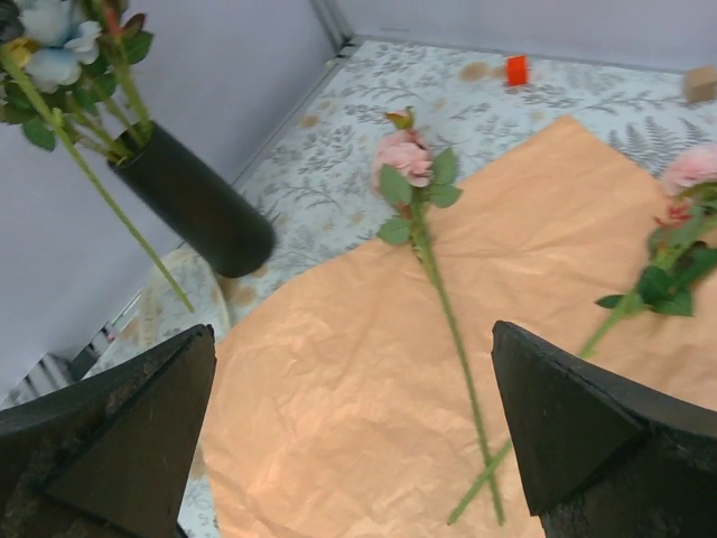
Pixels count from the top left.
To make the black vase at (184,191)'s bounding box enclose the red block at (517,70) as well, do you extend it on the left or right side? right
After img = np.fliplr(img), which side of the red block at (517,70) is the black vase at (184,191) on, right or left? right
